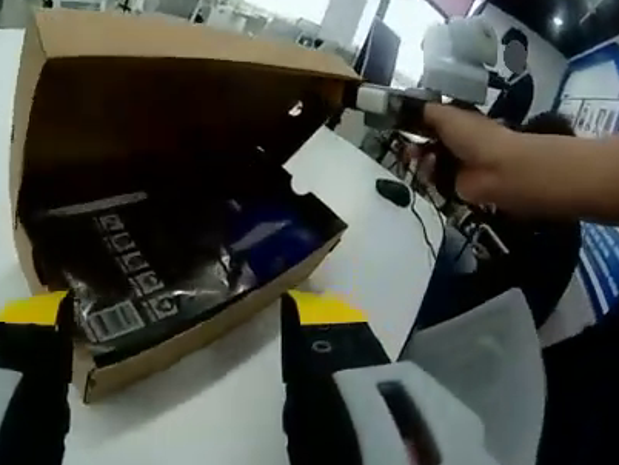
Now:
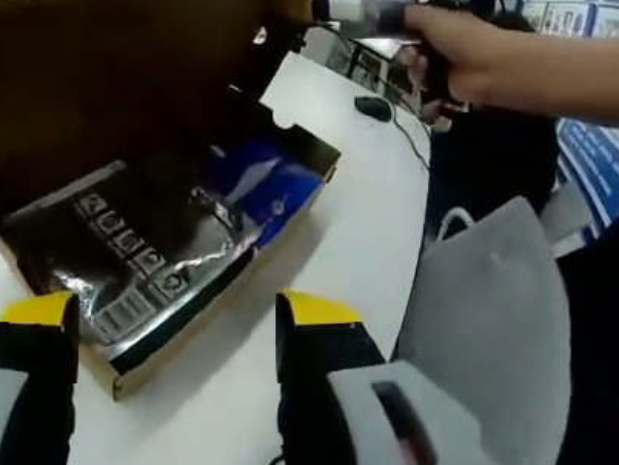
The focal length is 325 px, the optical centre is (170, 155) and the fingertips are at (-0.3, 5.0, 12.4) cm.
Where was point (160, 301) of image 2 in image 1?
[150, 318]
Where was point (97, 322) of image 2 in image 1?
[89, 323]
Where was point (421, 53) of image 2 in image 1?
[429, 150]
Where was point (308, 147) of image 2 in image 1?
[318, 215]
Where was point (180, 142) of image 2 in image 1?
[203, 187]
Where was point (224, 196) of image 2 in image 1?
[230, 243]
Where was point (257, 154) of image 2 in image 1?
[270, 213]
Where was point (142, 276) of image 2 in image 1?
[139, 293]
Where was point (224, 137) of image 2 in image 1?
[243, 193]
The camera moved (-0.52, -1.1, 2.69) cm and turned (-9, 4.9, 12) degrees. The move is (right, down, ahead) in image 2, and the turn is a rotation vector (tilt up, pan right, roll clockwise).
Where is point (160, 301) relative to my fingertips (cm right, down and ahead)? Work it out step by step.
Same point in image 1: (150, 318)
Lens distortion: too large to triangulate
Estimated depth ~ 19.3 cm
Right of the camera ~ -0.6 cm
Down from the camera ~ 9.3 cm
From the fingertips = (right, down, depth) - fingertips = (-0.6, 9.3, 19.3) - (-0.3, 5.0, 12.4) = (-0.3, 4.3, 6.9) cm
Is that point where the fingertips would close? no
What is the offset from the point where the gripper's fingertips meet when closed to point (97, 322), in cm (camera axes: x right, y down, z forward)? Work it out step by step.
Same point in image 1: (89, 323)
Lens distortion: significant, but it mostly cancels in the depth
Corrected for the turn = (89, 323) rotated by (9, -4.9, -12) degrees = (96, 281)
Disparity in y = 281 - 322 = -41 px
Pixels from centre = 281 - 155 = 126 px
Depth = (focal length * move down - pixels from centre * move ahead) / disparity = (325 * (-1.1) - 126 * 2.69) / (-41) = (-357.5 - 338.94) / (-41) = -696.44 / (-41) = 17.0 cm
Right of the camera ~ -4.3 cm
Down from the camera ~ 9.9 cm
From the fingertips = (right, down, depth) - fingertips = (-4.3, 9.9, 17.0) - (-0.3, 5.0, 12.4) = (-4.0, 4.9, 4.6) cm
Is that point where the fingertips would close? no
